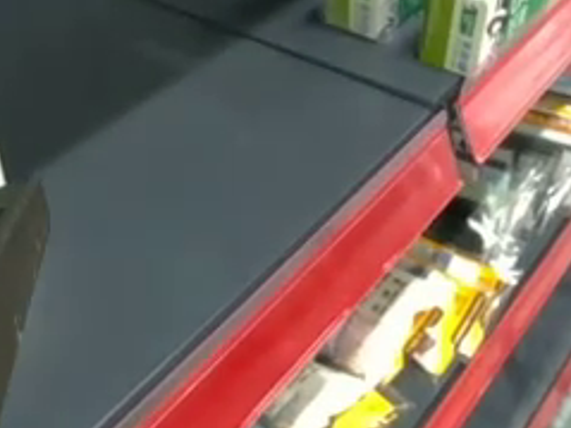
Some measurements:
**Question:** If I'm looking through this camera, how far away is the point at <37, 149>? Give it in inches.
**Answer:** 16.4

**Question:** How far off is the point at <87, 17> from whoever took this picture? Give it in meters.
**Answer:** 0.535

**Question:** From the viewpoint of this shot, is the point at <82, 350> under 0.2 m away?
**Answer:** no

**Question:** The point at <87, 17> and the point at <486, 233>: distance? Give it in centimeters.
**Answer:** 53.5

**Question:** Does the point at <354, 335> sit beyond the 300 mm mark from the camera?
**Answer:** yes

